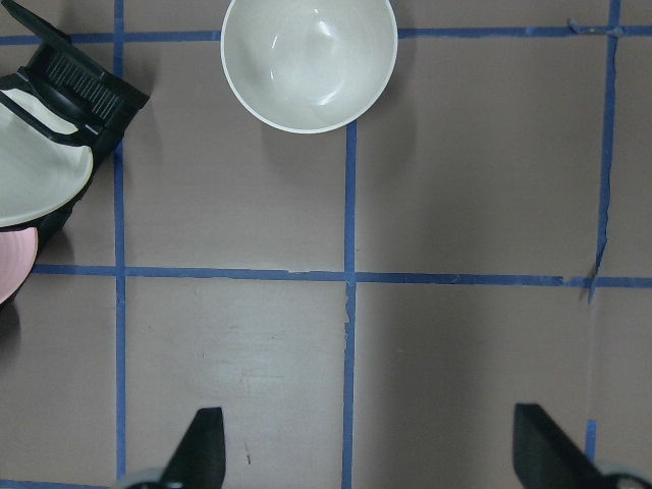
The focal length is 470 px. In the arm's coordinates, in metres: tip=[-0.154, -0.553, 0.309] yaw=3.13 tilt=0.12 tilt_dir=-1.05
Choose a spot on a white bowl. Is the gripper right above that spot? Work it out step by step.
White bowl: at (309, 63)
Where the gripper would land: (364, 301)
Error right in the picture ≈ -0.048 m
Error up in the picture ≈ 0.232 m
Picture right, in the arm's axes = (cos(yaw), sin(yaw)) = (cos(3.13), sin(3.13)) = (-1.000, 0.012)
Picture up, in the arm's axes = (-sin(yaw), cos(yaw)) = (-0.012, -1.000)
Move = error right × picture right + error up × picture up = -0.048 × (-1.000, 0.012) + 0.232 × (-0.012, -1.000) = (0.045, -0.233) m
Target = tip + move = (-0.154, -0.553) + (0.045, -0.233) = (-0.109, -0.786) m
Distance to move = √(0.045² + (-0.233)²) = 0.237 m
Lined up (within 0.02 m)? 0.237 ≥ 0.02, so no
